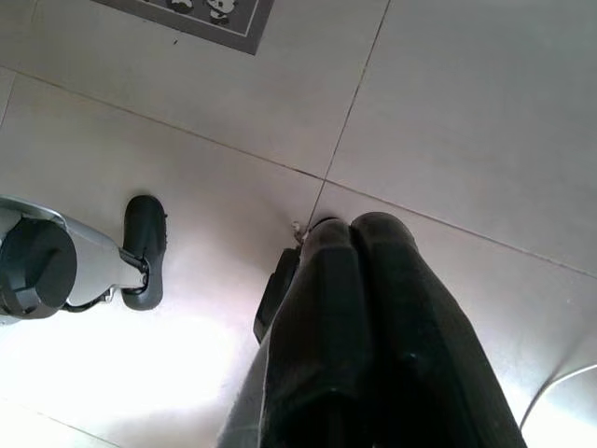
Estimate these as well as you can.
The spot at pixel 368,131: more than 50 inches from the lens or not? No
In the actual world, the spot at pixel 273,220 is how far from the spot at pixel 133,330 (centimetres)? 30.3 centimetres
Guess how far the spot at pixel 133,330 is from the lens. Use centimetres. 63.1 centimetres
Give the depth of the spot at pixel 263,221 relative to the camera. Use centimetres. 60.5 centimetres
